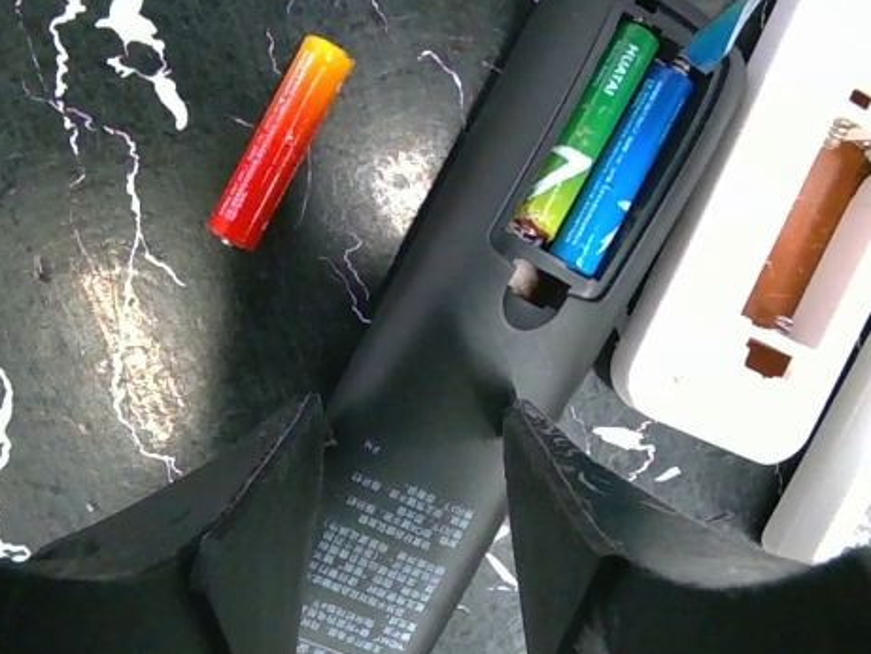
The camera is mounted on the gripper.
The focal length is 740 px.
Does the ray from the fingers go within 30 mm of the blue battery located at (622, 174)?
no
Relative to my fingertips, how far to the side is the green battery located at (584, 137) in mm?
33 mm to the right
how far left-right is the red-orange battery located at (280, 140) relative to the hand
(in mm)
25 mm to the left
What's the distance between the gripper's fingertips and the black remote in mm?
6 mm
